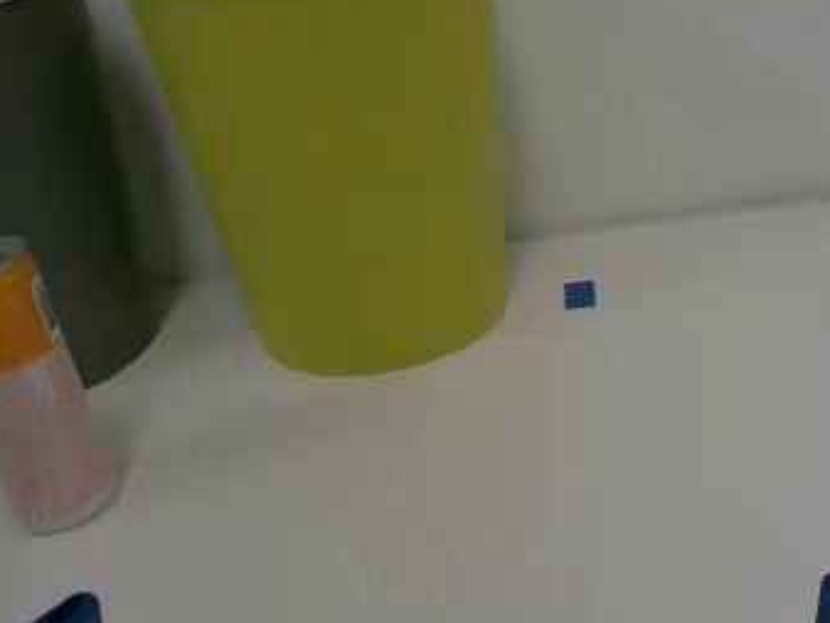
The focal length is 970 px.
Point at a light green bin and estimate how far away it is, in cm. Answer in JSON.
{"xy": [346, 146], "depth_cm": 48.1}
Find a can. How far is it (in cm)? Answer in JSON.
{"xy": [23, 385], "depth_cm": 42.3}
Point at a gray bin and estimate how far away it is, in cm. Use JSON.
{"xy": [1, 171], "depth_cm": 51.3}
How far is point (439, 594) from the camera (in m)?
0.380
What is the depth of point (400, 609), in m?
0.377
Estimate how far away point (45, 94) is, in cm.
52.0
